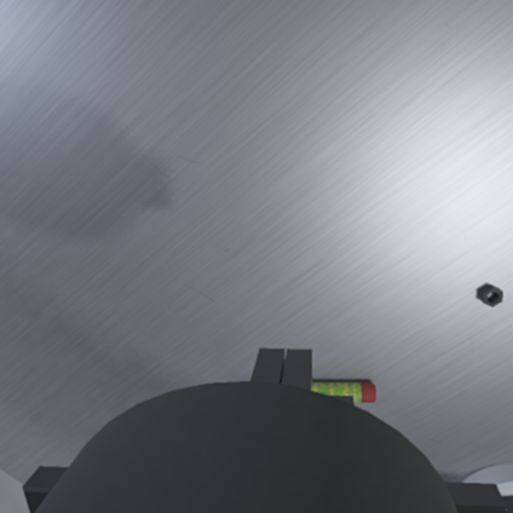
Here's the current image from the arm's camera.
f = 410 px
Prompt: closer to the fingers: the spot at pixel column 304, row 73 or the nut
Response: The spot at pixel column 304, row 73

